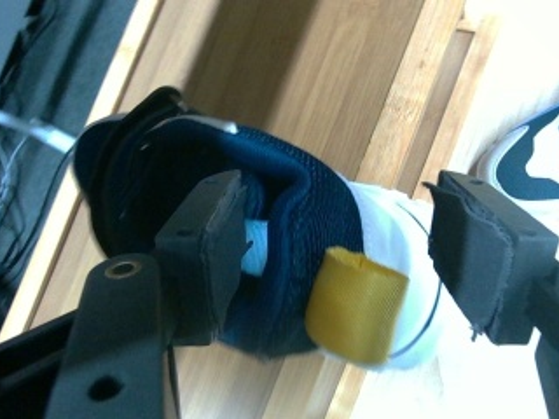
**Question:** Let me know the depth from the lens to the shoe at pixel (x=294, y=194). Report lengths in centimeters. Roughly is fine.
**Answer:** 13 centimeters

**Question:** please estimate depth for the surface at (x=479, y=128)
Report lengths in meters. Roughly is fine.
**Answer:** 0.35 meters

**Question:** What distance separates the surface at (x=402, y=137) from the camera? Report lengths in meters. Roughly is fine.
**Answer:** 0.19 meters

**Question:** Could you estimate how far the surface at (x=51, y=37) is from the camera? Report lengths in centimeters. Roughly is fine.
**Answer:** 197 centimeters

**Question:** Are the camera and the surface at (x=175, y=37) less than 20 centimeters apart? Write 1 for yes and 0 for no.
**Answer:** 0

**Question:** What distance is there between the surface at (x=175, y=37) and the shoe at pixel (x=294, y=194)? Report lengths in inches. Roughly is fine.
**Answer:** 8 inches

